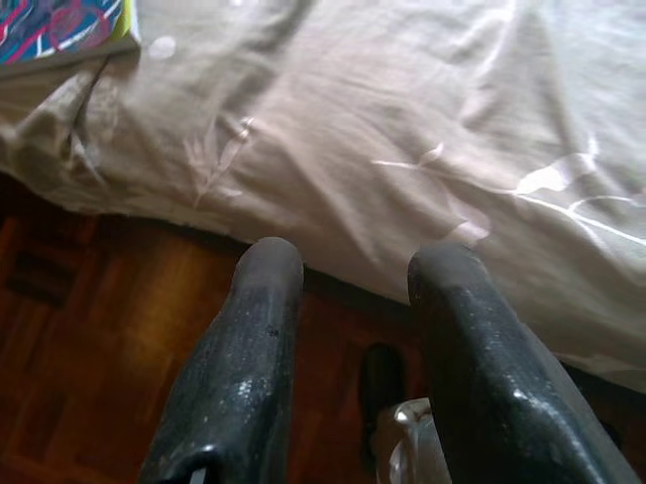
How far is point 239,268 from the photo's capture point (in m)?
0.088

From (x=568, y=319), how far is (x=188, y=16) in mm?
281

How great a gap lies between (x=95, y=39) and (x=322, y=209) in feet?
0.539

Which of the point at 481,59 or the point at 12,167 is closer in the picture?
the point at 481,59

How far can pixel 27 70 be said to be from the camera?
243mm

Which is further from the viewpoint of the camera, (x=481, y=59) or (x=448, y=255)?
(x=481, y=59)

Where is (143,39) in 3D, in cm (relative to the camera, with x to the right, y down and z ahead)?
(-10.6, -11.7, 23.6)

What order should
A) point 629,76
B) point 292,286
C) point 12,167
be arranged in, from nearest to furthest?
1. point 292,286
2. point 629,76
3. point 12,167

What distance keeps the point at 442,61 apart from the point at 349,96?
0.177 ft

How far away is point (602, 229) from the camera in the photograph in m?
0.210

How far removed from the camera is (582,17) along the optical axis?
218mm

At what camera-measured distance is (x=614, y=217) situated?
8.20 inches

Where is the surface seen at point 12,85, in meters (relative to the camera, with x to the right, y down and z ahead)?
(-0.191, -0.095, 0.248)

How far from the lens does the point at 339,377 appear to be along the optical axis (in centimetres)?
67.7

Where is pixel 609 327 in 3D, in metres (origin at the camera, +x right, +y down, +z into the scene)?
(0.161, 0.049, 0.230)

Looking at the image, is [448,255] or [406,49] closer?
[448,255]

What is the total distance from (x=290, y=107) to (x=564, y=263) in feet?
0.567

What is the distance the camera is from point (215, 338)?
6.3 centimetres

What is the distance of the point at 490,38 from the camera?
0.728ft

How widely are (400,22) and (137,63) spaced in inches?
6.01

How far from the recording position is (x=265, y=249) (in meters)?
0.094

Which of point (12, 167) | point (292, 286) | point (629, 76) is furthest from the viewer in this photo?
point (12, 167)

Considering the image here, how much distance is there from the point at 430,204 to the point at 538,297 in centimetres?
8.2
